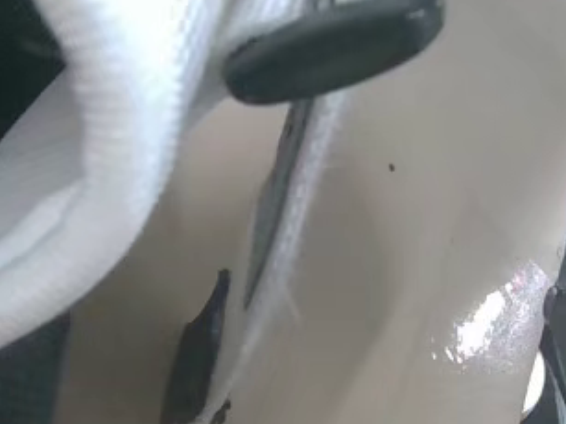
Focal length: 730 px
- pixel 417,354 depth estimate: 15.5 centimeters
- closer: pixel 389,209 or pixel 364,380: Pixel 364,380
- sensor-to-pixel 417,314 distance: 16.1 centimeters
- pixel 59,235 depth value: 5.6 centimeters
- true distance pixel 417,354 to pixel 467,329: 1.8 centimeters
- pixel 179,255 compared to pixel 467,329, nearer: Pixel 179,255
